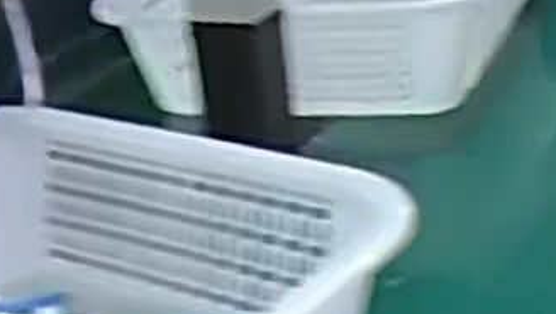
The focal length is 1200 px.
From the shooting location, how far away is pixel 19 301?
594 millimetres

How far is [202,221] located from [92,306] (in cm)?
8.1

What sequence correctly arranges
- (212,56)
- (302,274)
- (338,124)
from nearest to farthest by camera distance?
(302,274) < (212,56) < (338,124)

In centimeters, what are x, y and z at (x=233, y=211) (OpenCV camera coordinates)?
(-2.0, 2.4, 53.5)

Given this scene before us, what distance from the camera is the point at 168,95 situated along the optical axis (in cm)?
82.0

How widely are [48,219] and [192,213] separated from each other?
9.0cm

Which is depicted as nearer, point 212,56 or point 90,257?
point 90,257

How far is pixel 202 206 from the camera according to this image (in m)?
0.547

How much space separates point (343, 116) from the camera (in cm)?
78.9

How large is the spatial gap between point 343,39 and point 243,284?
9.44 inches

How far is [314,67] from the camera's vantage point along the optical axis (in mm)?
760

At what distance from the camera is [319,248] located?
0.510m

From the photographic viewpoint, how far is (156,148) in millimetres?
562

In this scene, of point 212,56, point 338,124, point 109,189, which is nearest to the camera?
point 109,189

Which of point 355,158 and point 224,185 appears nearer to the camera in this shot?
point 224,185

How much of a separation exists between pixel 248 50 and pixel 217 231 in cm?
18.3

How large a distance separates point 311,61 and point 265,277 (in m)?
0.256

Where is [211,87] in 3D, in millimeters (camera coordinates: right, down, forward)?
(-41, -43, 746)

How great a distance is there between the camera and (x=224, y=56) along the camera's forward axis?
2.330 ft

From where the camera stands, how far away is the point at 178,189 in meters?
0.554

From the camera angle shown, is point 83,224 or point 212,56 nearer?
point 83,224

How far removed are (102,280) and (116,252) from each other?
1.7cm

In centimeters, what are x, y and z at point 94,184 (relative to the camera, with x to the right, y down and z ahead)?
(-8.9, 1.3, 58.6)
